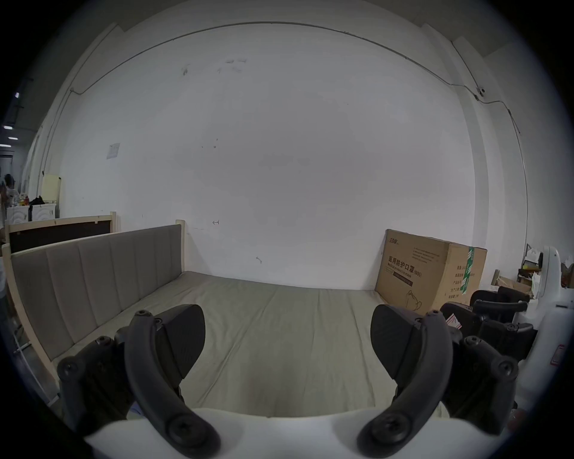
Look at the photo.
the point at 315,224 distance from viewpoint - 112.6cm
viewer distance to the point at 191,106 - 100.2cm
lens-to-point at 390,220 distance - 113.5cm
